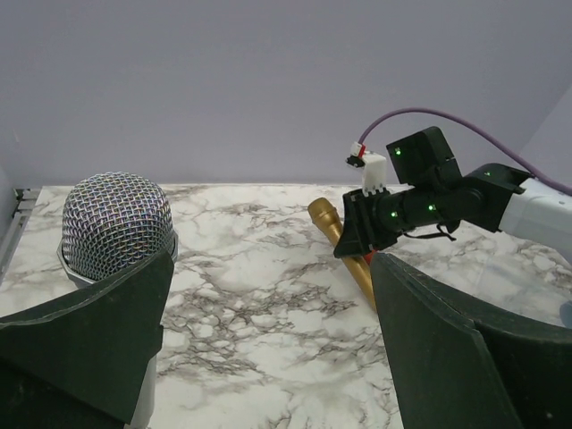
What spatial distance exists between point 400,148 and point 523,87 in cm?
55.2

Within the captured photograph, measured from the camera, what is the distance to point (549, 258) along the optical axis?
79.0 cm

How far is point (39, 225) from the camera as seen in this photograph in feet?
1.986

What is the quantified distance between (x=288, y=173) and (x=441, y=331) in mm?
738

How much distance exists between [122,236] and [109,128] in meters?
0.598

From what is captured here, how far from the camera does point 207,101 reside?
0.647m

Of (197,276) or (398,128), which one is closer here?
(197,276)

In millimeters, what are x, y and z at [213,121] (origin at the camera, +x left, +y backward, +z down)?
(146, -678, -189)

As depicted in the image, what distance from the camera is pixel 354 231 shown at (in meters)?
0.557

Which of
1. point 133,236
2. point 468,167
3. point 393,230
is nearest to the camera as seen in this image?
point 133,236

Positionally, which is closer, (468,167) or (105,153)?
(105,153)

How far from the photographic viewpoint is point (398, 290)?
0.114 meters

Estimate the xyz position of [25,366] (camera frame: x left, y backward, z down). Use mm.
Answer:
(49, -65, 28)

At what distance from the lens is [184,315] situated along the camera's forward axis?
53.2 cm

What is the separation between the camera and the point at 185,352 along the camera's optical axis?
49.1cm

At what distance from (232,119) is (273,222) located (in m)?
0.218

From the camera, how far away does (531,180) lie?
39.2 cm
